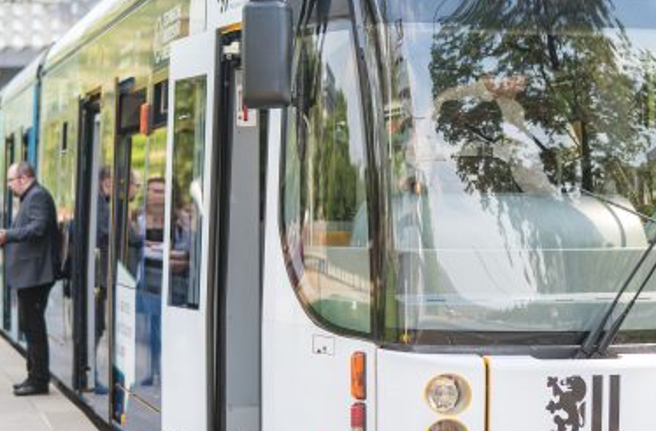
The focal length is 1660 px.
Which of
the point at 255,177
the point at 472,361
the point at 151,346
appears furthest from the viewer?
the point at 151,346

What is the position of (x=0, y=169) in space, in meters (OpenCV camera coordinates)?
(-3.84, -0.55, 19.42)

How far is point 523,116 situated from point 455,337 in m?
0.90

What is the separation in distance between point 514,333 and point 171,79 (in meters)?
2.77

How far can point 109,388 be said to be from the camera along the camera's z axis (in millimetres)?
10259

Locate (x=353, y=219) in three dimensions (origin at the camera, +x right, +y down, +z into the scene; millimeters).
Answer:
(98, 17, 6393)

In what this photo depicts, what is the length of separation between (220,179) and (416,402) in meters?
1.79

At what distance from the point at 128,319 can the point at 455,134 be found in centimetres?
371

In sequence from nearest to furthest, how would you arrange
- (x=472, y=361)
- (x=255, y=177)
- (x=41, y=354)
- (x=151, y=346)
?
(x=472, y=361) < (x=255, y=177) < (x=151, y=346) < (x=41, y=354)

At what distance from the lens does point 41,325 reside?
12.6 meters

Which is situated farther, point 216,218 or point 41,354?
point 41,354

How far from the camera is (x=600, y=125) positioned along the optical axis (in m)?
6.49

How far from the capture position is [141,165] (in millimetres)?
9210

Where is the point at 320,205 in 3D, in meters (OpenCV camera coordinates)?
(-0.03, -0.04, 6.58)

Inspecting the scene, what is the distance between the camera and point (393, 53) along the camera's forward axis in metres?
6.32

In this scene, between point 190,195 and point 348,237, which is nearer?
point 348,237

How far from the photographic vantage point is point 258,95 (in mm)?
6074

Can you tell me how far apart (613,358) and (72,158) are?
22.8 ft

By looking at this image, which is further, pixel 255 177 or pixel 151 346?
pixel 151 346

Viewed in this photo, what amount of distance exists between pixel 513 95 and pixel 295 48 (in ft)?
3.00

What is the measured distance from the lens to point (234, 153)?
744cm

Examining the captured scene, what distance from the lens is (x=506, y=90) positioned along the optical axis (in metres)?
6.38

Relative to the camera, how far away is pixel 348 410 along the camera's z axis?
6.33 m
